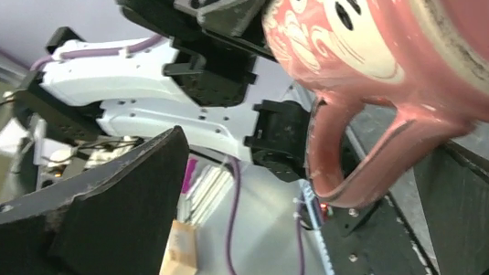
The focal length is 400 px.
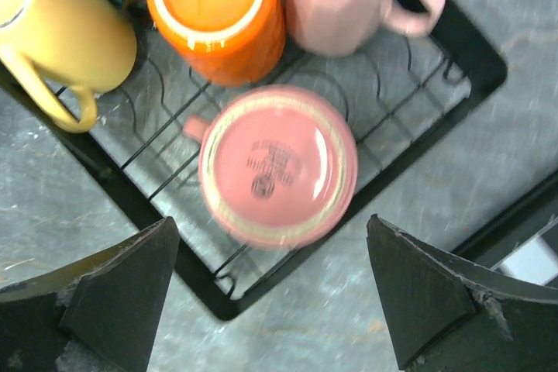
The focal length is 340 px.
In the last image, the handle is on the left.
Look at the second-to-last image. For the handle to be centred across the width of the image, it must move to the left.
